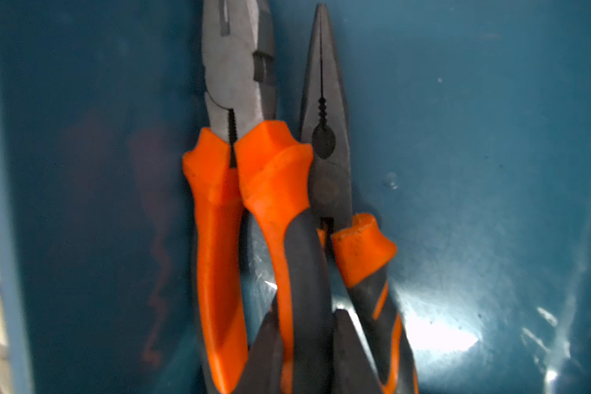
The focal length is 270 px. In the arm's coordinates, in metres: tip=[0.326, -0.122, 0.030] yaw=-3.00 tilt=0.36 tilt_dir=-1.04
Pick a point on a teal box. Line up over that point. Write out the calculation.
Teal box: at (493, 143)
Where the gripper would land: (298, 326)
Gap right in the picture ≈ 0.065 m
Gap up in the picture ≈ 0.058 m
Picture right, in the arm's axes = (cos(yaw), sin(yaw)) = (cos(-3.00), sin(-3.00)) = (-0.990, -0.141)
Picture up, in the arm's axes = (-sin(yaw), cos(yaw)) = (0.141, -0.990)
Move = gap right × picture right + gap up × picture up = 0.065 × (-0.990, -0.141) + 0.058 × (0.141, -0.990) = (-0.056, -0.067) m
Target = tip + move = (0.326, -0.122) + (-0.056, -0.067) = (0.270, -0.189) m
Distance to move = √((-0.056)² + (-0.067)²) = 0.087 m
Lined up to begin with (within 0.02 m)? 0.087 ≥ 0.02, so no
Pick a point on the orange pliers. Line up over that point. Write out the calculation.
Orange pliers: at (237, 58)
Where the gripper would land: (298, 326)
Gap right in the picture ≈ -0.017 m
Gap up in the picture ≈ 0.083 m
Picture right, in the arm's axes = (cos(yaw), sin(yaw)) = (cos(-3.00), sin(-3.00)) = (-0.990, -0.141)
Picture up, in the arm's axes = (-sin(yaw), cos(yaw)) = (0.141, -0.990)
Move = gap right × picture right + gap up × picture up = -0.017 × (-0.990, -0.141) + 0.083 × (0.141, -0.990) = (0.029, -0.080) m
Target = tip + move = (0.326, -0.122) + (0.029, -0.080) = (0.355, -0.202) m
Distance to move = √(0.029² + (-0.080)²) = 0.085 m
Lined up to begin with (within 0.02 m)? 0.085 ≥ 0.02, so no
